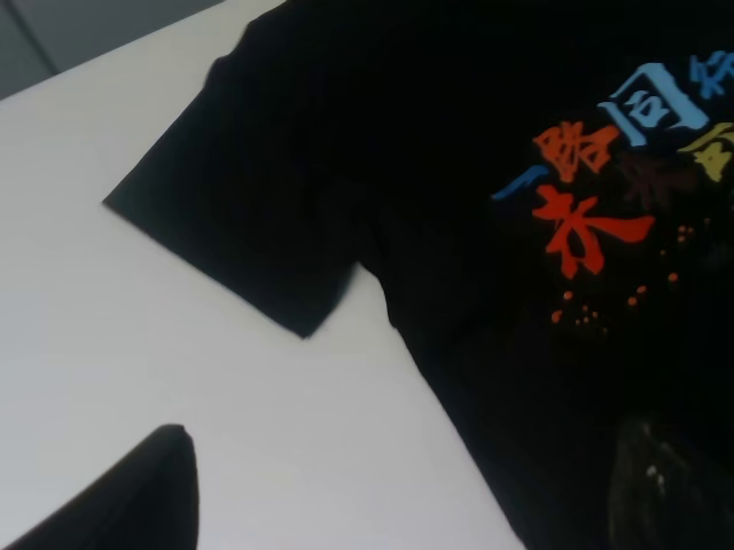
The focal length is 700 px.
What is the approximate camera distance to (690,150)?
45.7 cm

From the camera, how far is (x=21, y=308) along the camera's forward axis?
0.48 metres

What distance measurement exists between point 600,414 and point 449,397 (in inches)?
3.40

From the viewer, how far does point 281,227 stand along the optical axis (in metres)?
0.48

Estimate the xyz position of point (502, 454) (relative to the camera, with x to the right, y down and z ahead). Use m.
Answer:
(0.079, 0.105, 0.403)

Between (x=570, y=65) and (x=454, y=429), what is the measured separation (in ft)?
0.88

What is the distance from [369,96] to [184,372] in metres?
0.23

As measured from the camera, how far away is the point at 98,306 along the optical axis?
47.2 cm

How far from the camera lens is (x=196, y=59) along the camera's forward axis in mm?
548

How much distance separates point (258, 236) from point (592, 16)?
11.49 inches

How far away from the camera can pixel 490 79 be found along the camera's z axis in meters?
0.50

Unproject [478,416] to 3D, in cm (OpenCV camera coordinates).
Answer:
(6.7, 8.6, 41.2)

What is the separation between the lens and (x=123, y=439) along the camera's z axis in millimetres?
435

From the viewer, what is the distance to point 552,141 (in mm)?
474

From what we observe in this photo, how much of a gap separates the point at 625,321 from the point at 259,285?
23.2cm

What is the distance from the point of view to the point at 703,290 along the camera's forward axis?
16.69 inches

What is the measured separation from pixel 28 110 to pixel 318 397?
32.7cm

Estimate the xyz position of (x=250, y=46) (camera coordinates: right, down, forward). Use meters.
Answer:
(-0.088, -0.172, 0.535)
